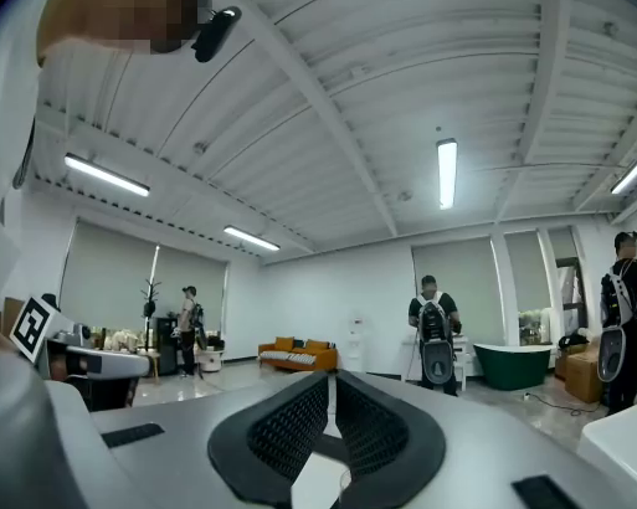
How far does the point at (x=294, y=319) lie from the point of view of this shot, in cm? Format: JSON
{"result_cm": 439.2}
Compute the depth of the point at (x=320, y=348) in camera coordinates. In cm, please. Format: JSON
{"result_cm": 370.9}
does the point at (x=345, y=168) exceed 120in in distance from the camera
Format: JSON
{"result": false}
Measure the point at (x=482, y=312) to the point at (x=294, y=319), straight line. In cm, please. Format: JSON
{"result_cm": 399.4}
